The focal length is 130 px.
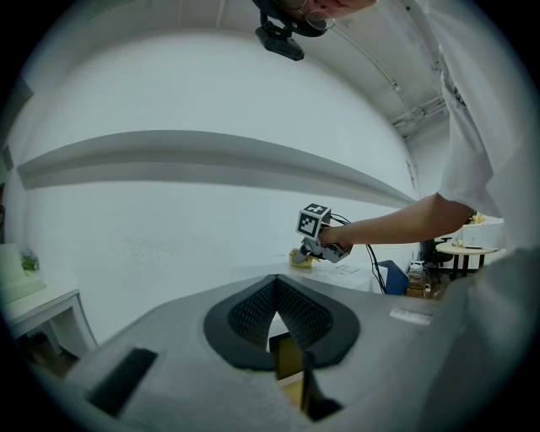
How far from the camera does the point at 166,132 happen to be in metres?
0.348

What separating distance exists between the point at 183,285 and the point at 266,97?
39.81 inches

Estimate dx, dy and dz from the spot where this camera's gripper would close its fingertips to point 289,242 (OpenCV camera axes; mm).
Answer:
(87, 93, 540)

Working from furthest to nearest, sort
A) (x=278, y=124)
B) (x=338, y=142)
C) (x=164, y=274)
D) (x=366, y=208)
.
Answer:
1. (x=366, y=208)
2. (x=338, y=142)
3. (x=278, y=124)
4. (x=164, y=274)

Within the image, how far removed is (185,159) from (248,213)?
405 millimetres

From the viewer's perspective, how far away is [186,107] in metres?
0.379

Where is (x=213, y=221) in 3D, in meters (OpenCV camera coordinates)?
(-0.259, 0.031, 0.535)

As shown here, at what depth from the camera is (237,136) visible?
45.3 cm

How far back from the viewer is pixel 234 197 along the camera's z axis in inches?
23.02

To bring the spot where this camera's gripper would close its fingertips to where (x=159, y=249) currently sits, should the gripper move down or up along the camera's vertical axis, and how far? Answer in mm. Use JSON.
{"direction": "down", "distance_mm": 96}

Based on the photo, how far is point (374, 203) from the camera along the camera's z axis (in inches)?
41.91

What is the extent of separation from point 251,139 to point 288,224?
44.2cm

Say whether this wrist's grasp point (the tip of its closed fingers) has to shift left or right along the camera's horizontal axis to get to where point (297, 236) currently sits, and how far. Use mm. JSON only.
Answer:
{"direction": "right", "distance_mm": 131}

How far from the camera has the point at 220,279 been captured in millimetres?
506

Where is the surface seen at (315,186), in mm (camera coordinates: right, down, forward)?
(277, -176, 779)

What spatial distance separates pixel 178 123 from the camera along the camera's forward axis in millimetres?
361

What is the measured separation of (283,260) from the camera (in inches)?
24.34

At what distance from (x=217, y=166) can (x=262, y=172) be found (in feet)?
0.762

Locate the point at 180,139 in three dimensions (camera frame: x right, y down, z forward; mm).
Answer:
(-360, -295, 397)

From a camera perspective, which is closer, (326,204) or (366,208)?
(326,204)

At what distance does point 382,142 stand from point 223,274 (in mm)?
2189

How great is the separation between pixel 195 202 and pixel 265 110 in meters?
0.558

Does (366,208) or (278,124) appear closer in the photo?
(278,124)

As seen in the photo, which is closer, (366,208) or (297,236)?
(297,236)

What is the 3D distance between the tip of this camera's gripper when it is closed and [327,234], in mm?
255

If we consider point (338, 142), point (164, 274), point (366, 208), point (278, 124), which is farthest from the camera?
point (366, 208)

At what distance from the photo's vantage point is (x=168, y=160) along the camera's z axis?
48.2cm
